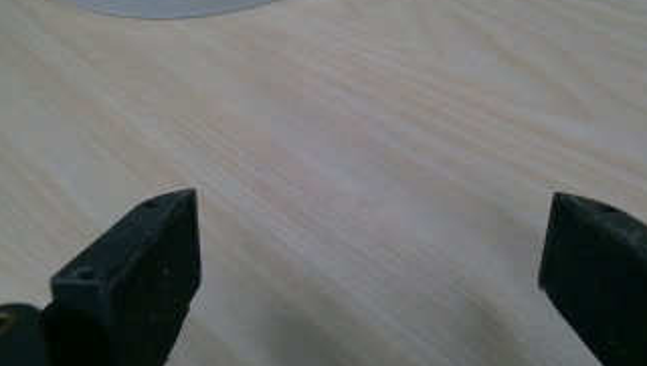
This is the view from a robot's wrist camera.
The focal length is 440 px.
(1) Tell me how far it is between the point at <51, 174> and the point at <152, 263>. (in inches) Just the number.
Solution: 4.1
(2) Tell me how far it is between the point at <265, 156> and the point at <55, 77>. (in inches) Just the number.
Solution: 3.8
(3) Tell me how far it is between the point at <510, 292> and the point at <247, 286>. (in inches) Just the number.
Solution: 2.9
(4) Going by depth from the camera, is the point at <51, 174> the nearer one relative to the point at <510, 292>?
Solution: no
(5) Checking: how far is the point at <55, 77> from my camera right now? (in inches) Just the number.
Solution: 6.9
(6) What is the distance between the camera and the point at <152, 263>? (in inches) Just the number.
Solution: 2.8
(7) Give me the depth of the point at <514, 310>. (in inches) Just the number.
Solution: 4.6
